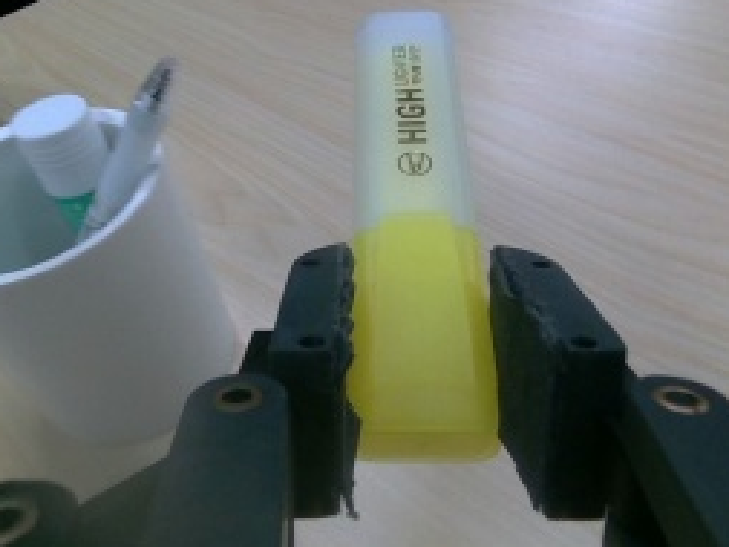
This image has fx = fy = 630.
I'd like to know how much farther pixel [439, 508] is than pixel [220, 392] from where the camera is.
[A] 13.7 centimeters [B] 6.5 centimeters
A
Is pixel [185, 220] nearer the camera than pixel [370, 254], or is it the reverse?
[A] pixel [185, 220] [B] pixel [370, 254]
B
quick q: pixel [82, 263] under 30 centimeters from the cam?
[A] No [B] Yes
B
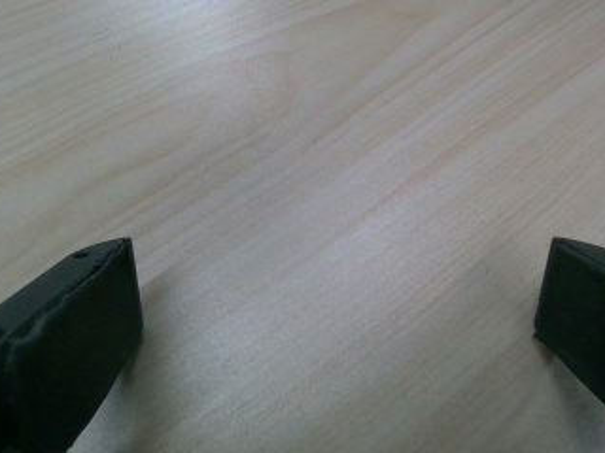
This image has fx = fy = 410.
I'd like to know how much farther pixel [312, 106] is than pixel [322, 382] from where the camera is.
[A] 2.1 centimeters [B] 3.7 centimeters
B
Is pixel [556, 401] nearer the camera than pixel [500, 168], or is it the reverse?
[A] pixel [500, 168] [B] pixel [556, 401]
B
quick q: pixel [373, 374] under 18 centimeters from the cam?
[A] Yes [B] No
A
